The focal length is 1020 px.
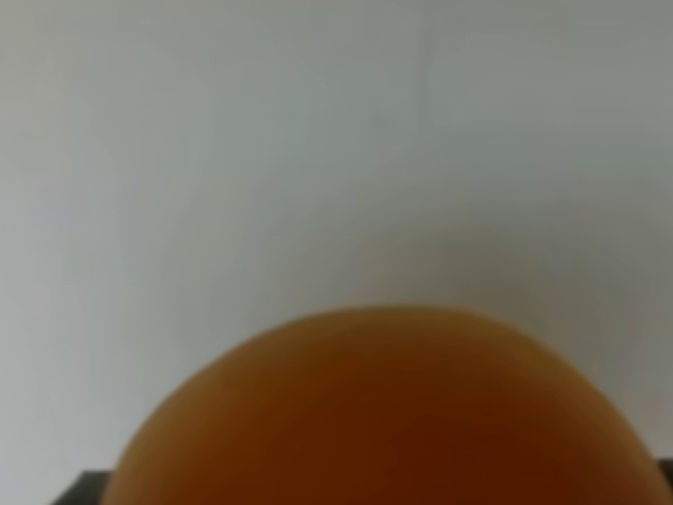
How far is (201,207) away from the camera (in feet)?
0.584

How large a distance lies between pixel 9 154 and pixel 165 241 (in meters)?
0.030

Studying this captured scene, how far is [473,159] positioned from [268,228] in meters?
0.037

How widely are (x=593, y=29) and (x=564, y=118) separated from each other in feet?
0.050

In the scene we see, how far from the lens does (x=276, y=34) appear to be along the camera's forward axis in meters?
0.174

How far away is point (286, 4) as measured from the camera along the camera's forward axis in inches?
6.80

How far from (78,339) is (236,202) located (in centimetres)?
3.7

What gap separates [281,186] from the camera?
17.7 cm

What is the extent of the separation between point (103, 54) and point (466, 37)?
61mm

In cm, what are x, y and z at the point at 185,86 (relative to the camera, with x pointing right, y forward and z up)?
(-2.6, 17.5, 2.8)

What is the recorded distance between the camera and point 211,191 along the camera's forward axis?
0.583ft

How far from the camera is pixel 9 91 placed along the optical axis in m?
0.177

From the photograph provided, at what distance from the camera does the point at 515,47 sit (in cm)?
17.2

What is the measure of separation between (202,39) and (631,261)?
0.271 ft

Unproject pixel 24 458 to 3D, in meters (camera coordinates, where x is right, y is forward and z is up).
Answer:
(-0.056, 0.185, -0.037)

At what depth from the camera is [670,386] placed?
0.179 m

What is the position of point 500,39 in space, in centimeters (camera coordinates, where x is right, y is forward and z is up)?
(2.8, 17.2, 3.6)

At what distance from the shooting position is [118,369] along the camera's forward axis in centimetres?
18.2
